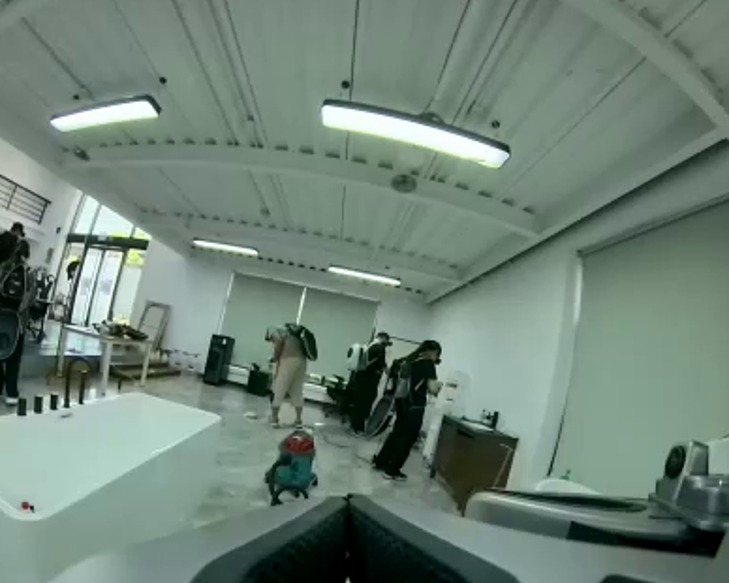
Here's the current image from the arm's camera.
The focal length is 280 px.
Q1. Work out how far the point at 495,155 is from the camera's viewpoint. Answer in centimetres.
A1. I'd estimate 179.9 centimetres.

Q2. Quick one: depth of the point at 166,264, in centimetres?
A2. Depth: 529.9 centimetres.

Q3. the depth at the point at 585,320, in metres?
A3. Maybe 2.319 metres.

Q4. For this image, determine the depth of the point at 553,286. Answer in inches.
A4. 105.5 inches, roughly.

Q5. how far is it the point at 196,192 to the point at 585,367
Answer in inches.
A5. Looks like 197.2 inches.

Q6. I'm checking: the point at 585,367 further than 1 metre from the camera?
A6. Yes.

